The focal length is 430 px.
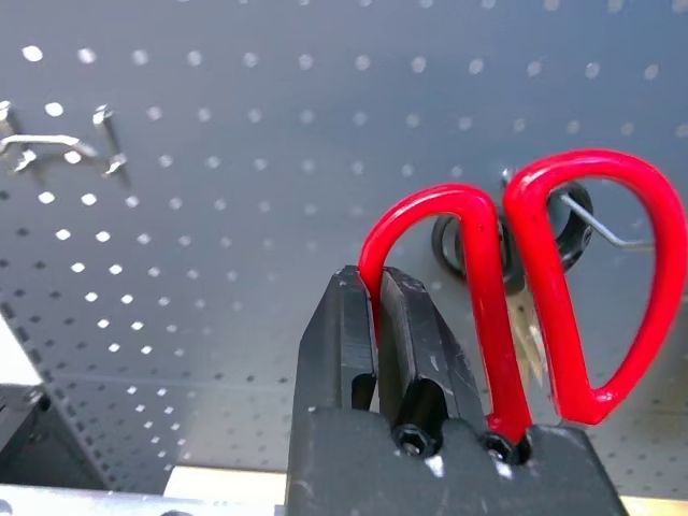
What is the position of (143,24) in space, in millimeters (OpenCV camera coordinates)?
(-82, -98, 176)

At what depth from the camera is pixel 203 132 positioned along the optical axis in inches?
7.98

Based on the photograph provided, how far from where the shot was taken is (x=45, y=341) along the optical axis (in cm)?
30.6

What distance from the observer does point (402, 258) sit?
237mm

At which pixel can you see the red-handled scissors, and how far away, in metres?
[538,280], 0.106 metres

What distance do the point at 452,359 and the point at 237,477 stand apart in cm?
37.9

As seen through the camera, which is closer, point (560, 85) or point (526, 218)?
point (526, 218)

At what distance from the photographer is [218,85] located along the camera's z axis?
189mm

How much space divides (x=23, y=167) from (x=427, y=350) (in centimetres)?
23.5

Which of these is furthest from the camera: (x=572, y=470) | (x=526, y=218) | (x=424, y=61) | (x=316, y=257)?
(x=316, y=257)

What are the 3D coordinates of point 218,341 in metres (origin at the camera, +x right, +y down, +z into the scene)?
(-0.083, 0.055, 0.290)

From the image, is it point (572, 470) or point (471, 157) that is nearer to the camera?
point (572, 470)

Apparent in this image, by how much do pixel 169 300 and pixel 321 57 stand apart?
17.6 centimetres

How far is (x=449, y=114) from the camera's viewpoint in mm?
190

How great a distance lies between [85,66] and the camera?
0.19 metres

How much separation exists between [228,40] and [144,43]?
0.120ft

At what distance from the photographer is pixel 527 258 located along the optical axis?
0.347 feet

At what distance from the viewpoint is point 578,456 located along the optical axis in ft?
0.21
